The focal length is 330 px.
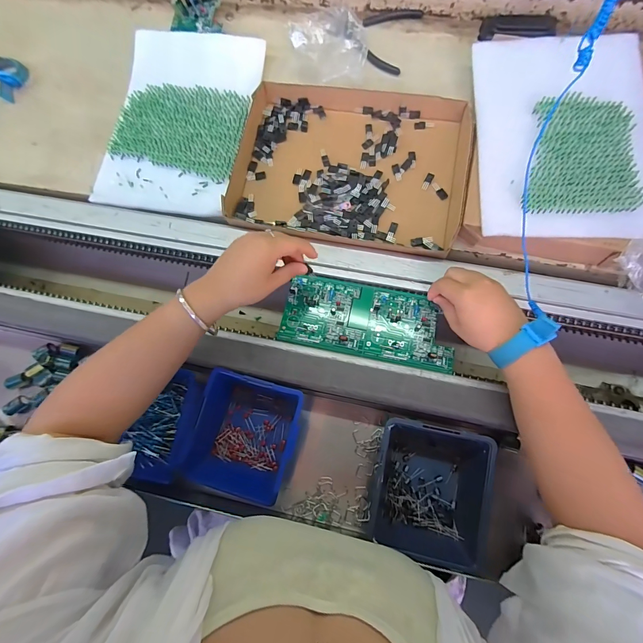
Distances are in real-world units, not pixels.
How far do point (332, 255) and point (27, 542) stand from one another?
385mm

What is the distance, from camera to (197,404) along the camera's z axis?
0.399 metres

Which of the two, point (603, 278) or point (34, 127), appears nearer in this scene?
point (603, 278)

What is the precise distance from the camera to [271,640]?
0.724ft

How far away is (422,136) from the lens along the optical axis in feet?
1.605

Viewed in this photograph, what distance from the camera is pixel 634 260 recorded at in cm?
38.2

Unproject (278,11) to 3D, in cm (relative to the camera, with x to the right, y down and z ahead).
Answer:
(-7.4, -53.8, 57.6)

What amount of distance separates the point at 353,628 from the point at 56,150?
74.7cm

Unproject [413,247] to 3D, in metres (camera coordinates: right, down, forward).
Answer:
(0.125, -0.101, 0.451)

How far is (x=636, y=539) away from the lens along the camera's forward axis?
27.6cm

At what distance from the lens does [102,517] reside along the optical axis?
0.857 ft

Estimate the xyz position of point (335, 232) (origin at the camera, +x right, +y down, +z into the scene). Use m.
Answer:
(0.019, -0.124, 0.462)

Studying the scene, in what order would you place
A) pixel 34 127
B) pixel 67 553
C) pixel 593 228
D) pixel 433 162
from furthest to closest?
1. pixel 34 127
2. pixel 433 162
3. pixel 593 228
4. pixel 67 553

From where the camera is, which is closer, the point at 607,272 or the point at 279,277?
the point at 279,277

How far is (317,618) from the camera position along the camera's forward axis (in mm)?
240

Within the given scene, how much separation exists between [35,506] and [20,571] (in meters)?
0.044

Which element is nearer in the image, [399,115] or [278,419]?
[278,419]

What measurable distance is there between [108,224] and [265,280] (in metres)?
0.324

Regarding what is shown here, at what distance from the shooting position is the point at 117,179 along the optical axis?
50.6cm

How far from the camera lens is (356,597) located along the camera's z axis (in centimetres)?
25.8

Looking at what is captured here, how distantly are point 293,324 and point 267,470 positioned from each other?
190 mm

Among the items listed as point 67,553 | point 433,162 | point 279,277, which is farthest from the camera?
point 433,162

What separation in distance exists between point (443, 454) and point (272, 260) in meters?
0.317
